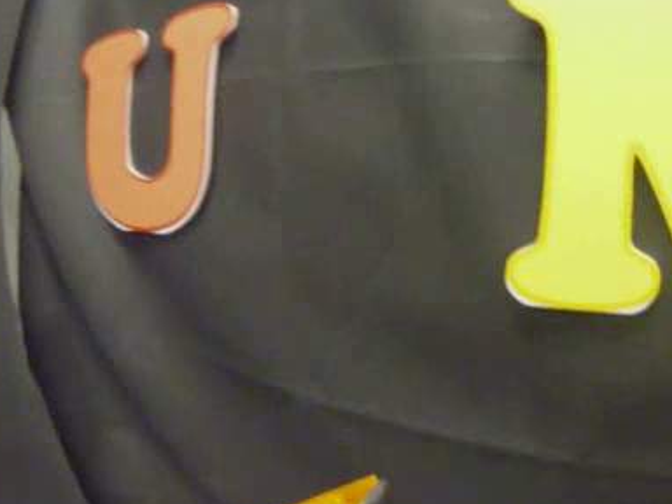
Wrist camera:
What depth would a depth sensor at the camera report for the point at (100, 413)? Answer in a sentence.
That's 85.5 centimeters.
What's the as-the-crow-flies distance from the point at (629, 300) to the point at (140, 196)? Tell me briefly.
58.1 centimeters
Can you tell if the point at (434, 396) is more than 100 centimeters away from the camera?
no
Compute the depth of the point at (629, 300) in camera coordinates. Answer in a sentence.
The camera is 38.3 centimeters from the point at (629, 300).
